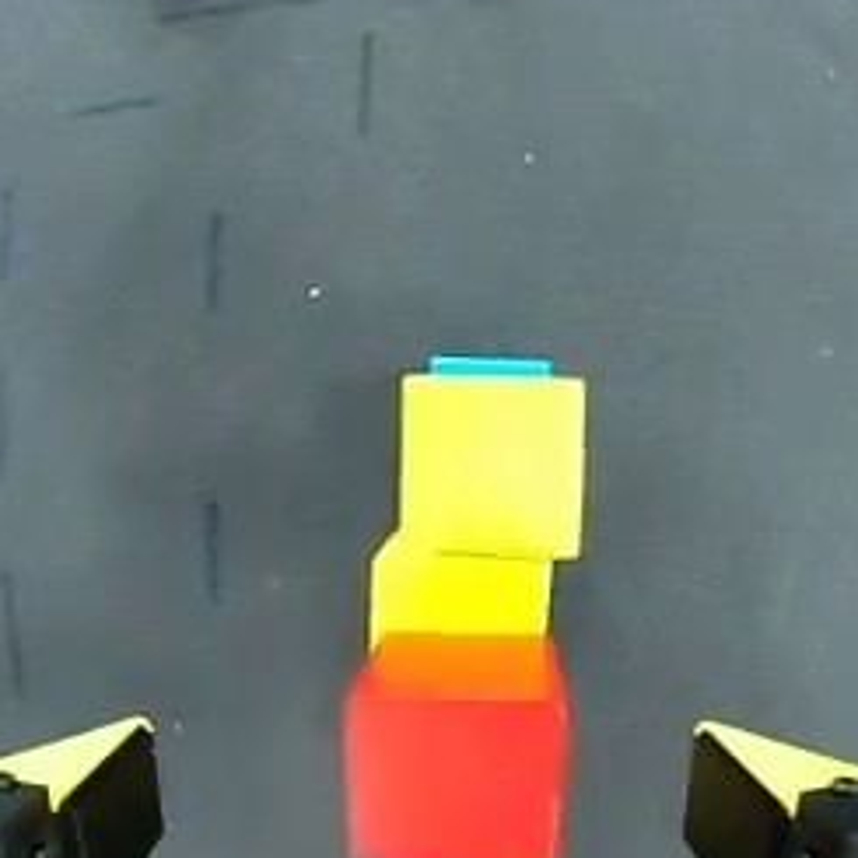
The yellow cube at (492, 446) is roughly 31 mm across.
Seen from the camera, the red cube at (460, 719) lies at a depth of 95 mm.
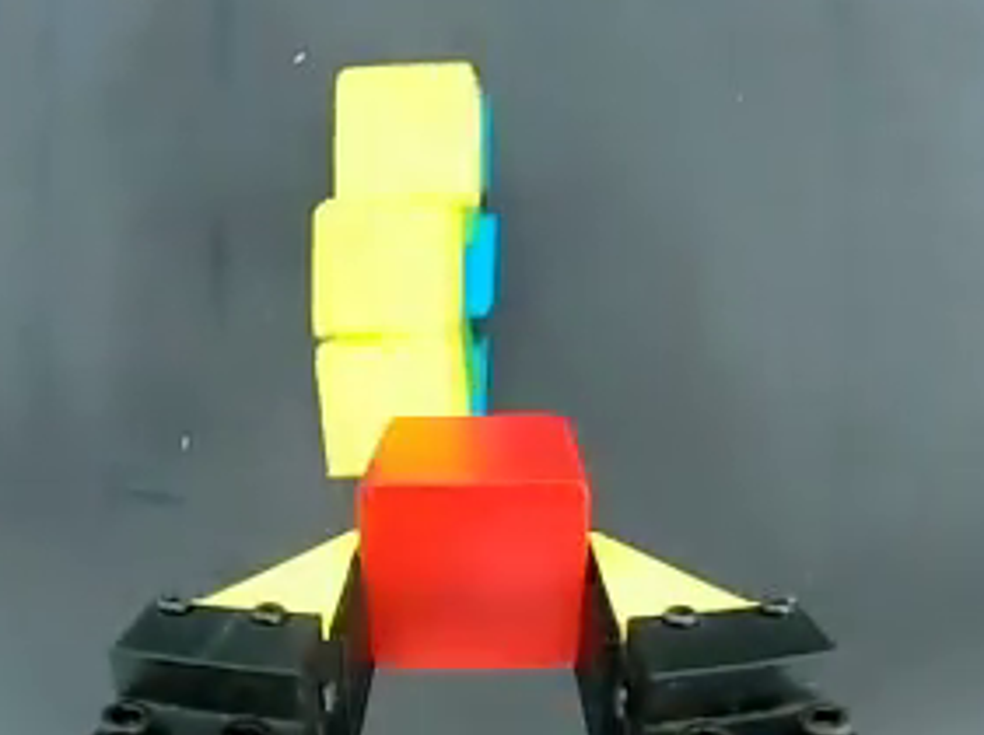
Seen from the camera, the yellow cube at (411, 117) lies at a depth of 162 mm.
